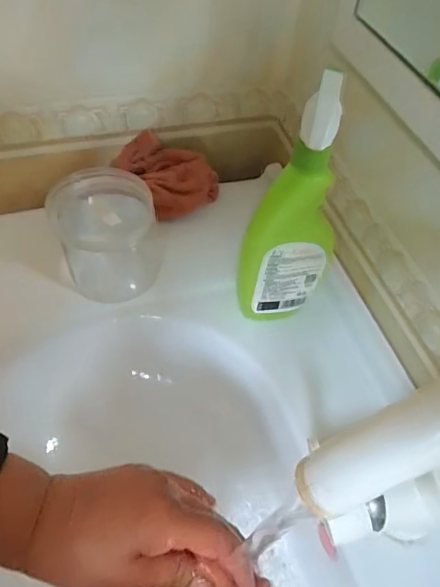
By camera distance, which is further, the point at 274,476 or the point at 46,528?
the point at 274,476

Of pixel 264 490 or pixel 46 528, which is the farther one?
pixel 264 490

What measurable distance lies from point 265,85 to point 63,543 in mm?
538

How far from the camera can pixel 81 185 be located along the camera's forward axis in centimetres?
46.8

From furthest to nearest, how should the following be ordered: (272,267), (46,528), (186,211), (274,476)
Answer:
(186,211)
(274,476)
(272,267)
(46,528)

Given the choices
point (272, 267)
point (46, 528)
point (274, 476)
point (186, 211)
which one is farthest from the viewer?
point (186, 211)

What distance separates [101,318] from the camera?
0.49 m

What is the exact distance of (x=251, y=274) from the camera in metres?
0.45

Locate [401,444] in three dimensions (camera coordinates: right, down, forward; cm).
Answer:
(5.3, 4.4, 13.3)

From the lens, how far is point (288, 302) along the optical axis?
19.55 inches

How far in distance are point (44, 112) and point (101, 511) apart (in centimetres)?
45.0

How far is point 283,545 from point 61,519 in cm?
31.7

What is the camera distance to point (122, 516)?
0.848ft

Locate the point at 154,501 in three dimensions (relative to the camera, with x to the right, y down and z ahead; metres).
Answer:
(-0.038, 0.122, 0.267)

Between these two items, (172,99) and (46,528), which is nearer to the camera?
(46,528)

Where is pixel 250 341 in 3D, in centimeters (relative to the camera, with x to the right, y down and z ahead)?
(3.6, 5.6, 53.0)

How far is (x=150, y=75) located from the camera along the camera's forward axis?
0.59m

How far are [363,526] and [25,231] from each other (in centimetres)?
47.2

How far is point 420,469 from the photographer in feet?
0.43

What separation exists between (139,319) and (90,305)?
0.06m

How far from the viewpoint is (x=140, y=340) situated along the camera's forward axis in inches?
19.52

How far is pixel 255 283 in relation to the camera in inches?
18.02

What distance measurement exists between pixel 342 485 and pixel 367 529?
236 mm
